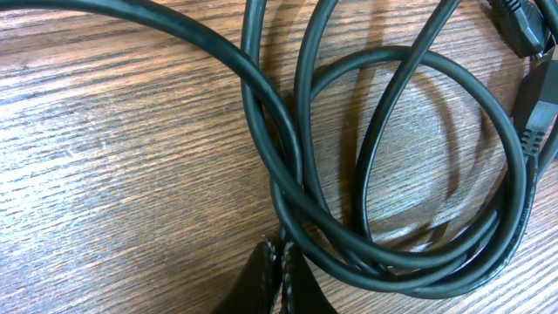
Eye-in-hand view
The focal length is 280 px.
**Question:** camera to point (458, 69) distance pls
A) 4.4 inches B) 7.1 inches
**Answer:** A

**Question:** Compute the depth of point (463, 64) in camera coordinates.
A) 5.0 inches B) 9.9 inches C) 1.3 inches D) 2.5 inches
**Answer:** A

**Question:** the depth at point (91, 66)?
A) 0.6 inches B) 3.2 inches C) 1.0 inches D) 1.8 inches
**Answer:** B

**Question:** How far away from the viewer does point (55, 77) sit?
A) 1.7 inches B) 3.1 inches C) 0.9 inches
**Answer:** B

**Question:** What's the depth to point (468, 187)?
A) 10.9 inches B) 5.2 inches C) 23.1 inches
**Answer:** B

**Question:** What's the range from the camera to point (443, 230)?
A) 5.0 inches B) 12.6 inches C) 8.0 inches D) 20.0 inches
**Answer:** A

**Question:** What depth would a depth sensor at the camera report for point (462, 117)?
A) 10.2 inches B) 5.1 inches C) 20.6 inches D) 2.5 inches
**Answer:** B

